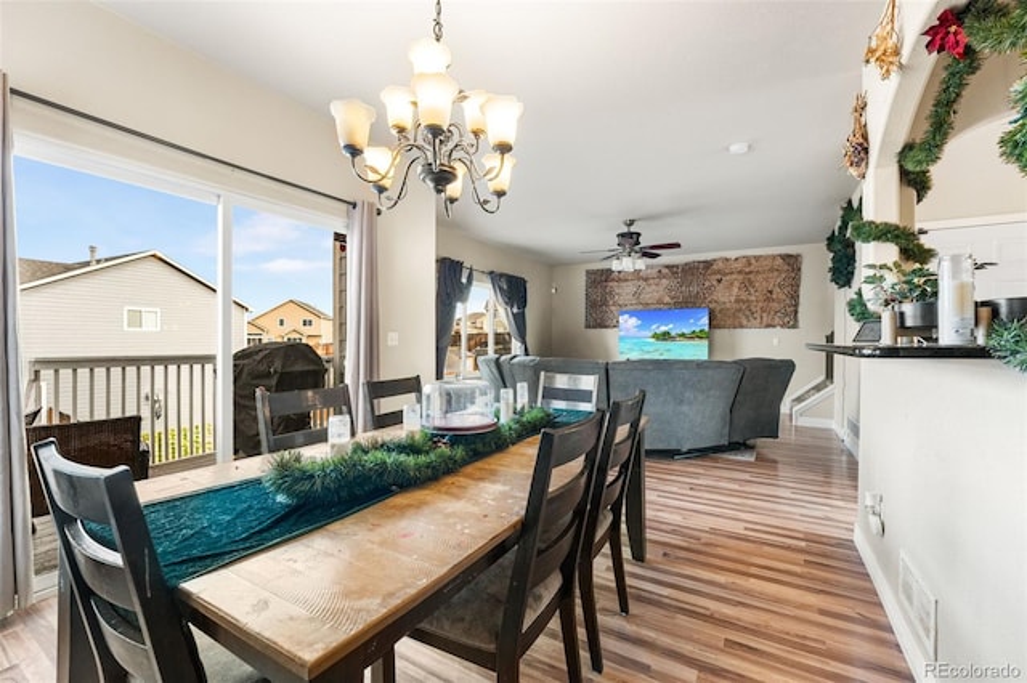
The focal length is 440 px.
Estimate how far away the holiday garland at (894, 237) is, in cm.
190.2
